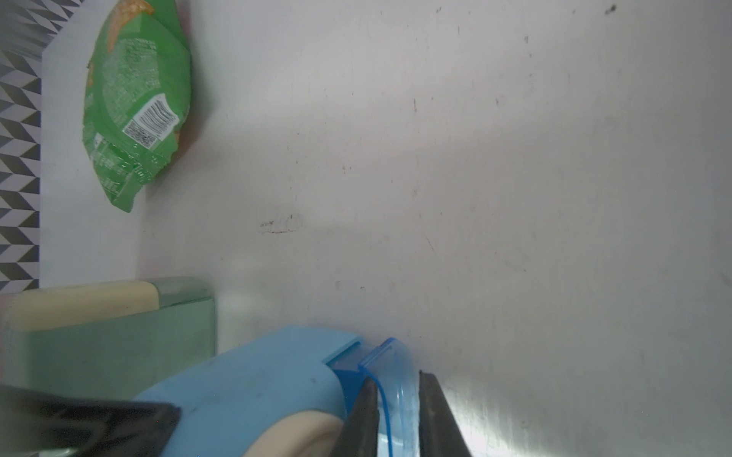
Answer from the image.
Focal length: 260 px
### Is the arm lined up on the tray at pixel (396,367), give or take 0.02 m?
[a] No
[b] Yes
[b] Yes

